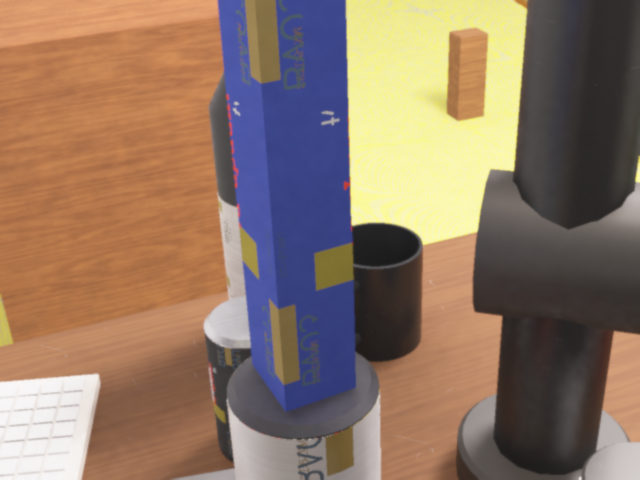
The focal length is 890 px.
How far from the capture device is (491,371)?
2.574ft

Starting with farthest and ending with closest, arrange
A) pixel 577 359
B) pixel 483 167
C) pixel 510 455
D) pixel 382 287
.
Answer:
pixel 483 167 → pixel 382 287 → pixel 510 455 → pixel 577 359

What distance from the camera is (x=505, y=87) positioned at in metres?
3.78

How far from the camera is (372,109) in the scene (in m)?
3.62

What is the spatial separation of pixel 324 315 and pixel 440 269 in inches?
22.02

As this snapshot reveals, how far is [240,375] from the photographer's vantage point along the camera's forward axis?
1.422ft

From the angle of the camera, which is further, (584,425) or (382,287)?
(382,287)

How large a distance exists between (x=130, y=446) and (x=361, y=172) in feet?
7.98

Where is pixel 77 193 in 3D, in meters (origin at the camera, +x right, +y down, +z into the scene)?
(-0.547, -0.105, 2.003)

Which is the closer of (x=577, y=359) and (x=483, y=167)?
(x=577, y=359)

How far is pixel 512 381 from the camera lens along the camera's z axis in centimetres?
60.7

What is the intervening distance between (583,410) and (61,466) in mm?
387

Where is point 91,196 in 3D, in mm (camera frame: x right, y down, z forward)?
(-519, -99, 2019)

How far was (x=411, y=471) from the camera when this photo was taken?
68.2cm

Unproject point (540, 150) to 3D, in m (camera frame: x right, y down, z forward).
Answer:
(0.130, -0.053, 0.525)

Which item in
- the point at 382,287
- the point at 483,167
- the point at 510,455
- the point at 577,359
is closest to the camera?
the point at 577,359

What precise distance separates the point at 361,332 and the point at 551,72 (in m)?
0.35

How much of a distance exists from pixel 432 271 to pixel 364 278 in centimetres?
19.1

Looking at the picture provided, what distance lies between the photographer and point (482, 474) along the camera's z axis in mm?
629

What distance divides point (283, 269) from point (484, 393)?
43.4 cm

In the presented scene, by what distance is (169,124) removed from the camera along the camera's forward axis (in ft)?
6.60

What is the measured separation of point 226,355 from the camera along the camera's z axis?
2.091ft
